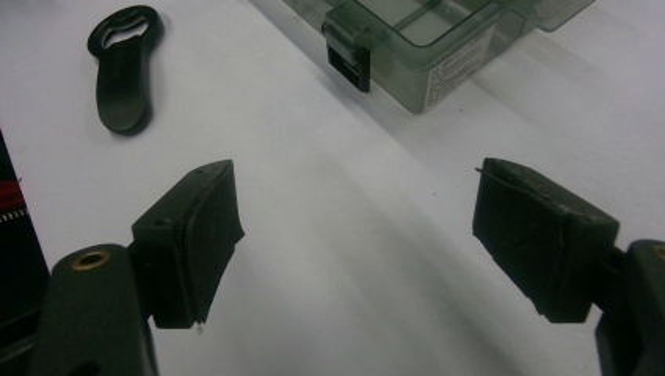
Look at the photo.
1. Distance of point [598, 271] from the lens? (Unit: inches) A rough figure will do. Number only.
3
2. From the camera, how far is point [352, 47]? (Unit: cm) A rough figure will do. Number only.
14
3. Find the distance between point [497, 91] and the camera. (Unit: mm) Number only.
154
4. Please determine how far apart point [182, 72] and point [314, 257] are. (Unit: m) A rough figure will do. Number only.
0.13
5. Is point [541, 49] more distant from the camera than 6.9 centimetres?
yes
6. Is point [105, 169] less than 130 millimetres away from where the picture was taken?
no
